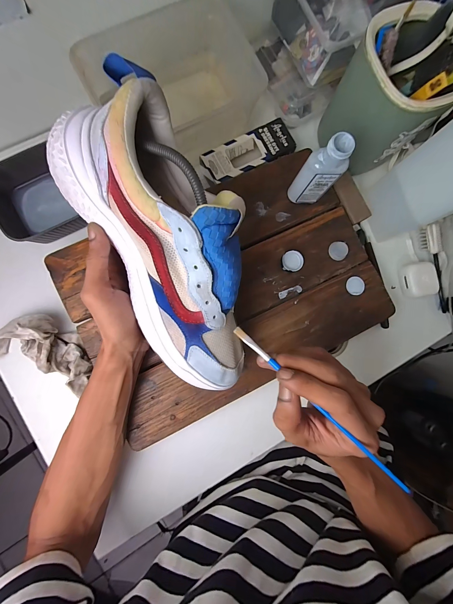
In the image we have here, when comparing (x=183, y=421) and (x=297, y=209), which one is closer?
(x=183, y=421)

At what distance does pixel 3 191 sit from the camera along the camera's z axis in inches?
13.49

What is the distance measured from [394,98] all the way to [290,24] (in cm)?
24.1

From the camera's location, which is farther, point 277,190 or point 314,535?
point 277,190

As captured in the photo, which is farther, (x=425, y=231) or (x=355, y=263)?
(x=425, y=231)

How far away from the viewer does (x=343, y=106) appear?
1.113ft

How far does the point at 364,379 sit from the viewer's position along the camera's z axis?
0.393 metres

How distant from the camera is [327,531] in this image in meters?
0.278

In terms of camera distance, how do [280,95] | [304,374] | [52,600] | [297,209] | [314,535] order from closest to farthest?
[304,374] → [52,600] → [314,535] → [297,209] → [280,95]

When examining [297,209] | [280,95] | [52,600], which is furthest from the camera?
[280,95]

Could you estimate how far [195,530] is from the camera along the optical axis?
28.9cm

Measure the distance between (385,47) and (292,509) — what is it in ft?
1.744

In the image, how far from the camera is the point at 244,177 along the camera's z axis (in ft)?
1.195

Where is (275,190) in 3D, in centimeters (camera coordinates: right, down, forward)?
(7.2, -16.4, 36.3)

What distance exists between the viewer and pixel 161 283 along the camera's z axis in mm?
219

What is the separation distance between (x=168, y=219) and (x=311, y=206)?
253mm

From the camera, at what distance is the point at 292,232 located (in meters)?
0.355

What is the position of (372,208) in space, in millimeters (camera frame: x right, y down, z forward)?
(236, -151, 399)

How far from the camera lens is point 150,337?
249 millimetres

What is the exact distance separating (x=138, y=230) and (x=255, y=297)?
0.622 ft

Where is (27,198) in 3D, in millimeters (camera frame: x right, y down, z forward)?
(-293, -153, 363)

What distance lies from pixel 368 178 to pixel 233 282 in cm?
36.2

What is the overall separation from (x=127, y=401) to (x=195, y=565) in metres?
0.185
